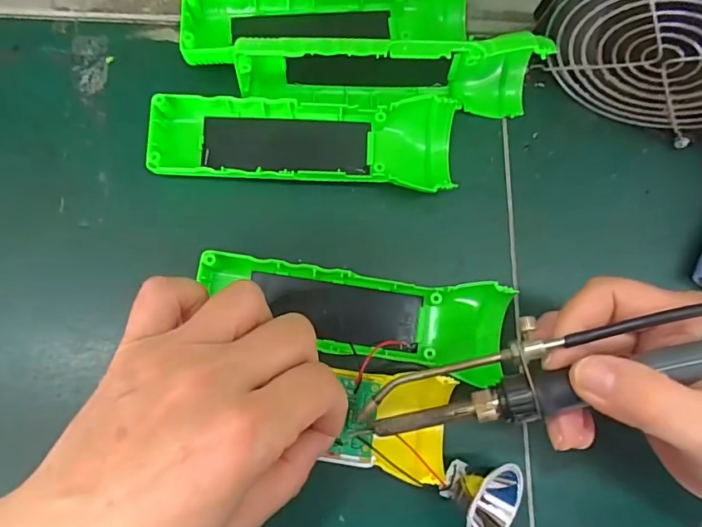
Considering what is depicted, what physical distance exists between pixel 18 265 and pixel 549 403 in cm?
26.6

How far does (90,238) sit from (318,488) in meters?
0.179

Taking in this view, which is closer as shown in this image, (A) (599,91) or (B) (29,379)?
(B) (29,379)

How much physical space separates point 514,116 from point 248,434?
234 mm

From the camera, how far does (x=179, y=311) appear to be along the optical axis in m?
0.197

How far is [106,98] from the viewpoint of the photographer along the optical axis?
273mm

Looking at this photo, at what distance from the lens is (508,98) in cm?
28.7

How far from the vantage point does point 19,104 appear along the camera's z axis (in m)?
0.268

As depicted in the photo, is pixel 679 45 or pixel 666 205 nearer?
pixel 679 45

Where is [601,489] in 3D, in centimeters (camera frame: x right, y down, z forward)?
(13.6, 12.2, 26.2)

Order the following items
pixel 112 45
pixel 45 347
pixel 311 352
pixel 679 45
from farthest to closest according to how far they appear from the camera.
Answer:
pixel 112 45 → pixel 45 347 → pixel 679 45 → pixel 311 352

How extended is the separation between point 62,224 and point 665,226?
0.343 m

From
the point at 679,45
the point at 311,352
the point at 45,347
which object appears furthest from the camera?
the point at 45,347

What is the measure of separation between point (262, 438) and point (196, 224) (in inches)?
5.77

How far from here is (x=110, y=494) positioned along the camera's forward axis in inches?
5.94

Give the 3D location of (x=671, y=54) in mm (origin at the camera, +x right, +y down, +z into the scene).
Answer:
(154, -100, 232)

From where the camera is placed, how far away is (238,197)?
0.269 metres

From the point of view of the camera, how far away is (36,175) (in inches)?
10.27

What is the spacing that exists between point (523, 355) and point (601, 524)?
0.136 meters

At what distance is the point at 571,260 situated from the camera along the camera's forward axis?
0.287 metres

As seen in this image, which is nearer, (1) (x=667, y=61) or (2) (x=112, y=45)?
(1) (x=667, y=61)

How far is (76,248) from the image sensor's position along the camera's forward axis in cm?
25.9

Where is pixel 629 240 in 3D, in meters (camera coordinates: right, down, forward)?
(0.166, -0.014, 0.289)
